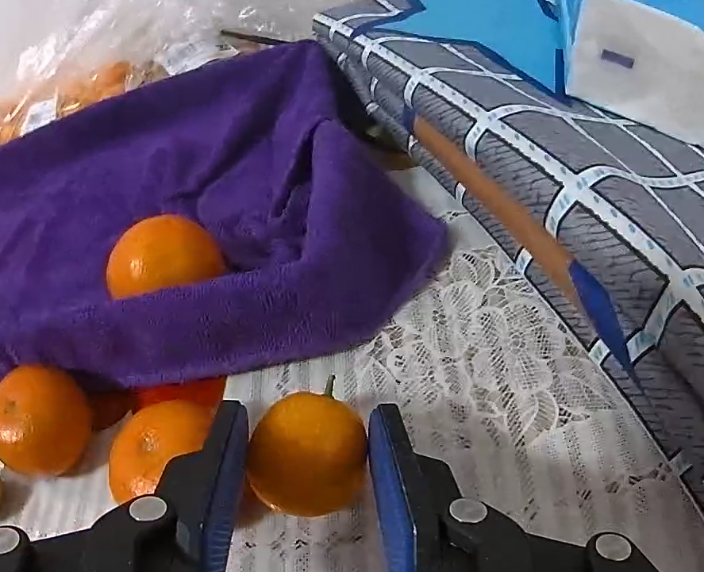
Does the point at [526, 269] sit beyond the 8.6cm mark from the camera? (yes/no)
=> Yes
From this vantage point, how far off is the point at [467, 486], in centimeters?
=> About 12.3cm
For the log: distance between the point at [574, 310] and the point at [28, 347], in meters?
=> About 0.189m
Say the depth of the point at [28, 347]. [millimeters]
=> About 150mm
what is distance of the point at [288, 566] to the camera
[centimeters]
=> About 11.6cm
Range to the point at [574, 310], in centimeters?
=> About 14.2cm
